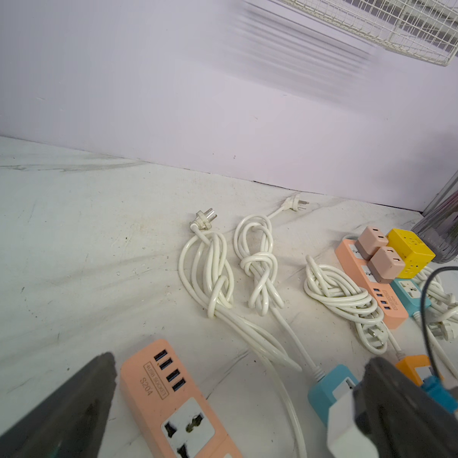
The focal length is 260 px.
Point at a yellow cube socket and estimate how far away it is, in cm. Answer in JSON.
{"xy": [405, 242], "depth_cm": 43.9}
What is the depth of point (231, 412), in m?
0.26
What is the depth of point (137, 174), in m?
0.50
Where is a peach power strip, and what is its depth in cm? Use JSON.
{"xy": [184, 431], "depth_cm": 21.3}
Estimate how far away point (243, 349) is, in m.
0.31
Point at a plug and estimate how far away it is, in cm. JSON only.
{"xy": [339, 382], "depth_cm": 29.0}
